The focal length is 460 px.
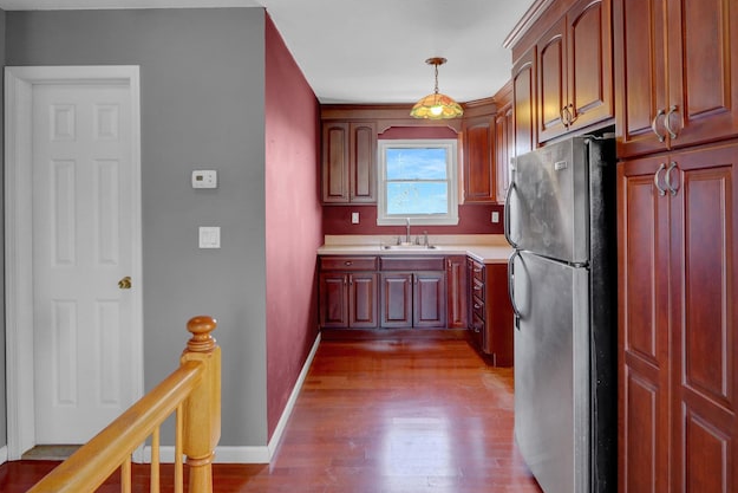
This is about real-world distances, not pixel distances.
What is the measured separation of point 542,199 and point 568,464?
3.46 feet

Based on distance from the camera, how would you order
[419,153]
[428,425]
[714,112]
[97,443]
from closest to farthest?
[97,443]
[714,112]
[428,425]
[419,153]

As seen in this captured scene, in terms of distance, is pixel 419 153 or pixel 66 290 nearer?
pixel 66 290

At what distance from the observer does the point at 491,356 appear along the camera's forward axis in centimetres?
406

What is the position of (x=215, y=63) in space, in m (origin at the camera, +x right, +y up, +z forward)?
(-0.80, 0.95, 2.40)

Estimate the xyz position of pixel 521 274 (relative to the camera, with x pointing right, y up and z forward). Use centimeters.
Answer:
(76, -14, 228)

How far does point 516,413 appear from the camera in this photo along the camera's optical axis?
246cm

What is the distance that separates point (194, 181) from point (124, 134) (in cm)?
51

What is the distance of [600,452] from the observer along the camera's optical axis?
169 cm

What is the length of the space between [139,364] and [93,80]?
5.00 feet

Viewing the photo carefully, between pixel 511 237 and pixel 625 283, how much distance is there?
915 mm

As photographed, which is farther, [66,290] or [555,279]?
[66,290]

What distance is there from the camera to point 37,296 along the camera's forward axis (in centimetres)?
254

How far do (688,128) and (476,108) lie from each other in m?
3.71

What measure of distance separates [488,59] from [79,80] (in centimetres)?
263

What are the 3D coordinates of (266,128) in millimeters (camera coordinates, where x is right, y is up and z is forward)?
(-545, 626, 2448)

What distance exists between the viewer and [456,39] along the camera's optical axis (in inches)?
117

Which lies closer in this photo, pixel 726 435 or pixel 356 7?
pixel 726 435

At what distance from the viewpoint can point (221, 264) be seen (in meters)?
2.43

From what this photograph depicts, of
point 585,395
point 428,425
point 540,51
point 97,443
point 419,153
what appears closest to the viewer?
point 97,443

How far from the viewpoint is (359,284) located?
465 centimetres

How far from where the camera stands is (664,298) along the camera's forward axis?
4.48 feet

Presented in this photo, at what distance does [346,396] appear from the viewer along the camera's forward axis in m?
3.28
